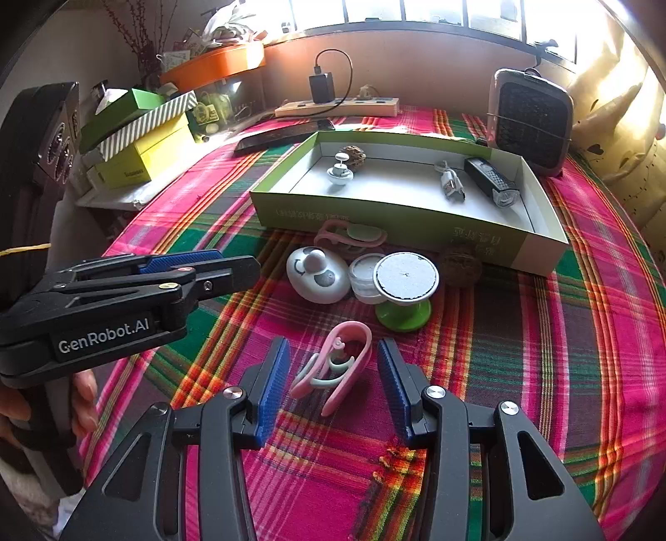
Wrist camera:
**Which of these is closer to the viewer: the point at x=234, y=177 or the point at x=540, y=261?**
point at x=540, y=261

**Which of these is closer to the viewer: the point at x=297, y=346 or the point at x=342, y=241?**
point at x=297, y=346

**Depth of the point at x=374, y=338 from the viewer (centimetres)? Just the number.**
13.9

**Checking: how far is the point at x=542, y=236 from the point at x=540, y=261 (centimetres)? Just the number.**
2.2

